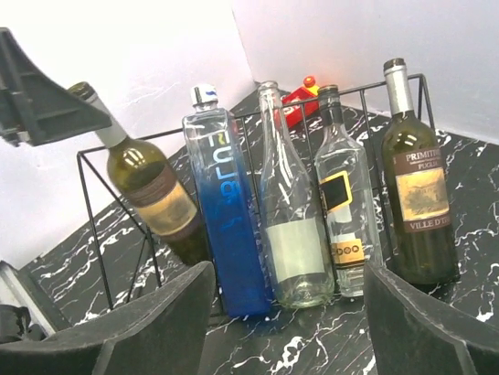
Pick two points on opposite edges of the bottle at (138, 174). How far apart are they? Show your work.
Real size ≈ 6.9 cm
Opposite edges: (119, 191), (163, 154)
Size in pixels = √((163 − 119)² + (191 − 154)²) = 57 px
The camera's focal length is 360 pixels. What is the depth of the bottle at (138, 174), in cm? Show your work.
Depth = focal length × real size / size in pixels = 360 × 6.9 / 57 = 43.6 cm
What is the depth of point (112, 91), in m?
0.742
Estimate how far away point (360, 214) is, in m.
0.457
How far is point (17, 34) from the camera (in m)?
0.598
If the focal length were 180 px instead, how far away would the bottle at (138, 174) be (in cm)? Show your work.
Depth = focal length × real size / size in pixels = 180 × 6.9 / 57 = 21.8 cm
